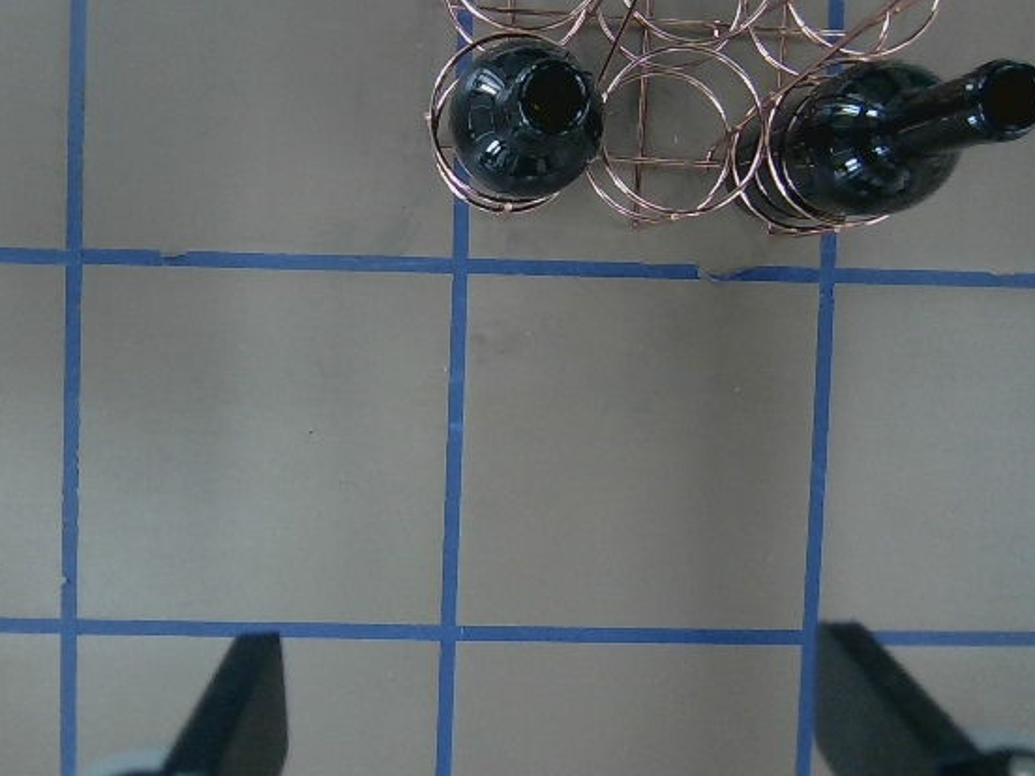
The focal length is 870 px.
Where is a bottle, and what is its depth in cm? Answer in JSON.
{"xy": [525, 109], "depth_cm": 30.0}
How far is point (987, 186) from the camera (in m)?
0.559
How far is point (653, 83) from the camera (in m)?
0.552
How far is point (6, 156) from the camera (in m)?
0.542
